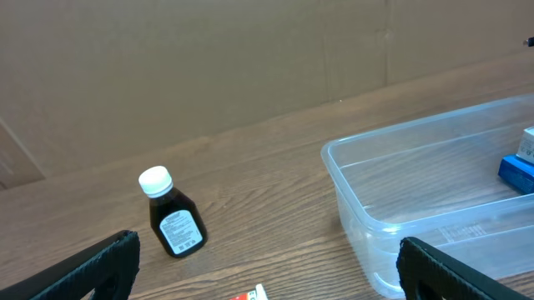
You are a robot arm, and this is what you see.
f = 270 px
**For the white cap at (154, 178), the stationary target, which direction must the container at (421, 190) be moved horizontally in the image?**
Left

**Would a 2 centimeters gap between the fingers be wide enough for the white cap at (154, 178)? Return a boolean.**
False

